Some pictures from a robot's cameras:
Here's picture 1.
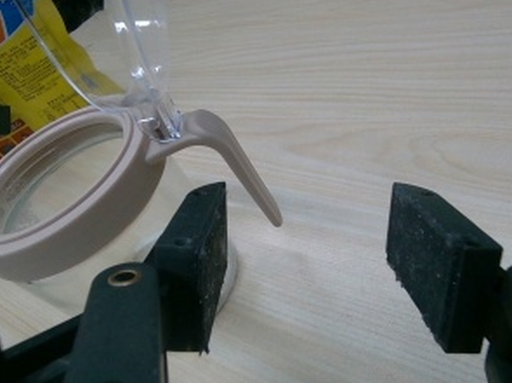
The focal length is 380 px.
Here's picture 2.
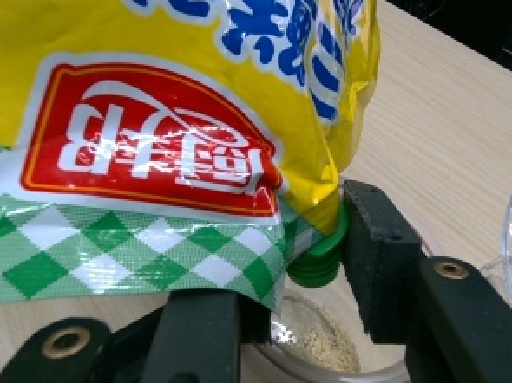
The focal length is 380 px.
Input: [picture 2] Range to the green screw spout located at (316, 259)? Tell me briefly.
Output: Its depth is about 3.5 inches.
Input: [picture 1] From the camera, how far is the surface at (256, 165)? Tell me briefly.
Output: Depth: 9.8 inches.
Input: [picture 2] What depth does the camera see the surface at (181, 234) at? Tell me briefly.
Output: Estimated at 2.6 inches.
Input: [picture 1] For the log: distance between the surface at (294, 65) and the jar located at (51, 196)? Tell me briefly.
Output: 8.6 inches or so.
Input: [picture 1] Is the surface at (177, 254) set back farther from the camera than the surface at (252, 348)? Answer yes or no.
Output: no
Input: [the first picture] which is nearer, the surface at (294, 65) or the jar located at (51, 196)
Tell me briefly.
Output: Closer: the jar located at (51, 196)
